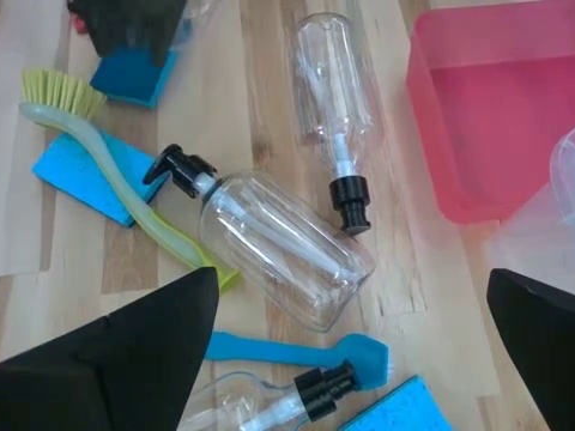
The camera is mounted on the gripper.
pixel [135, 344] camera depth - 70mm
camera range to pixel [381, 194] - 352mm
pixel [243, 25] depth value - 432mm
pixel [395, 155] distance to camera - 365mm
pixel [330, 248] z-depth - 280mm
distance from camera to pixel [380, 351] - 270mm
